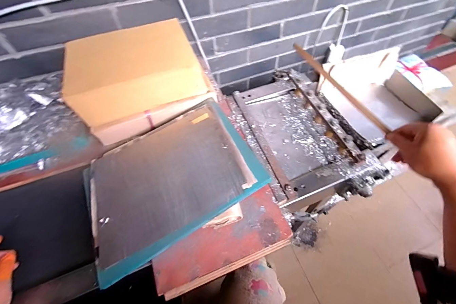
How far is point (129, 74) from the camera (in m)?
0.45
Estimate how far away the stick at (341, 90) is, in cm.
44.9
